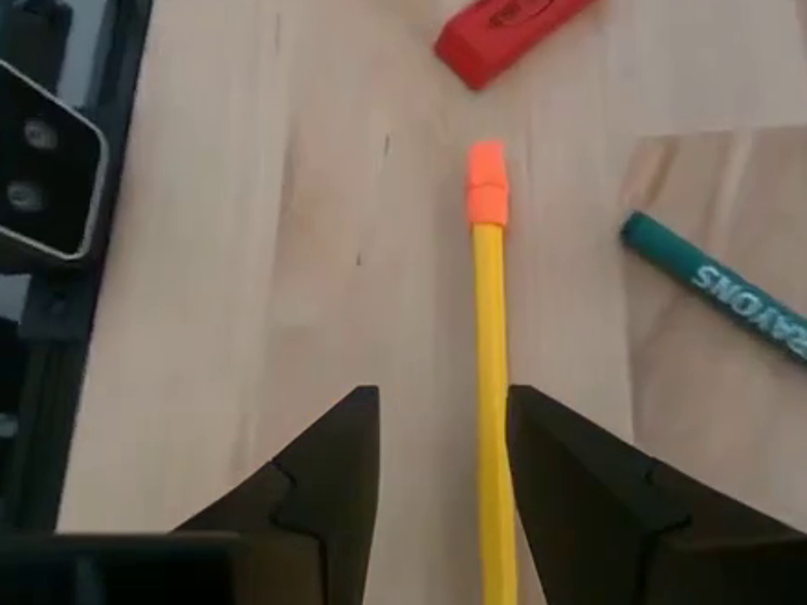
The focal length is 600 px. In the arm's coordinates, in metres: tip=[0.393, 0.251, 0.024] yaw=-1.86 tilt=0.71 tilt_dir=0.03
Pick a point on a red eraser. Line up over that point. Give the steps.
Red eraser: at (525, 24)
Spot straight below the gripper: (477, 428)
Offset right in the picture ≈ 0.018 m
Offset up in the picture ≈ 0.110 m
Picture right, in the arm's axes = (cos(yaw), sin(yaw)) = (cos(-1.86), sin(-1.86)) = (-0.285, -0.958)
Picture up, in the arm's axes = (-sin(yaw), cos(yaw)) = (0.958, -0.285)
Move = offset right * picture right + offset up * picture up = 0.018 * (-0.285, -0.958) + 0.110 * (0.958, -0.285) = (0.100, -0.049) m
Goal = tip + move = (0.393, 0.251) + (0.100, -0.049) = (0.493, 0.202) m
Length of the move = sqrt(0.100^2 + (-0.049)^2) = 0.111 m
Lined up to begin with (within 0.02 m)? 0.111 >= 0.02, so no
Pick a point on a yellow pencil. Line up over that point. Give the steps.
Yellow pencil: at (492, 376)
Spot straight below the gripper: (477, 428)
Offset right in the picture ≈ 0.004 m
Offset up in the picture ≈ 0.012 m
Picture right, in the arm's axes = (cos(yaw), sin(yaw)) = (cos(-1.86), sin(-1.86)) = (-0.285, -0.958)
Picture up, in the arm's axes = (-sin(yaw), cos(yaw)) = (0.958, -0.285)
Move = offset right * picture right + offset up * picture up = 0.004 * (-0.285, -0.958) + 0.012 * (0.958, -0.285) = (0.010, -0.007) m
Goal = tip + move = (0.393, 0.251) + (0.010, -0.007) = (0.403, 0.244) m
Length of the move = sqrt(0.010^2 + (-0.007)^2) = 0.012 m
Lined up to begin with (within 0.02 m)? 0.012 < 0.02, so yes
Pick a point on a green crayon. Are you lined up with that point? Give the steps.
Green crayon: at (806, 340)
Spot straight below the gripper: (477, 428)
Offset right in the picture ≈ 0.070 m
Offset up in the picture ≈ 0.016 m
Picture right, in the arm's axes = (cos(yaw), sin(yaw)) = (cos(-1.86), sin(-1.86)) = (-0.285, -0.958)
Picture up, in the arm's axes = (-sin(yaw), cos(yaw)) = (0.958, -0.285)
Move = offset right * picture right + offset up * picture up = 0.070 * (-0.285, -0.958) + 0.016 * (0.958, -0.285) = (-0.005, -0.072) m
Goal = tip + move = (0.393, 0.251) + (-0.005, -0.072) = (0.388, 0.179) m
Length of the move = sqrt((-0.005)^2 + (-0.072)^2) = 0.072 m
Lined up (within 0.02 m)? 0.072 >= 0.02, so no
